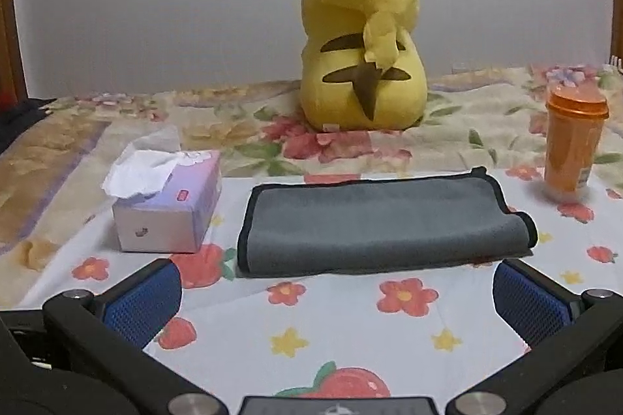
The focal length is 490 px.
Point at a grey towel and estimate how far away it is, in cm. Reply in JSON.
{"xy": [376, 225], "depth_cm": 50.8}
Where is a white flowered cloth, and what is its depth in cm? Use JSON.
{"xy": [356, 326], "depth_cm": 38.1}
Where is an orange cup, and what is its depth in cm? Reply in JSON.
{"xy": [575, 143], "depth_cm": 53.8}
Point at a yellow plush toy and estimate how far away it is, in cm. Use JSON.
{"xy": [366, 26], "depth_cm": 79.4}
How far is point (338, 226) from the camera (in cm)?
50.4
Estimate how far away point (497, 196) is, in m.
0.57
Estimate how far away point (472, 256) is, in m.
0.46
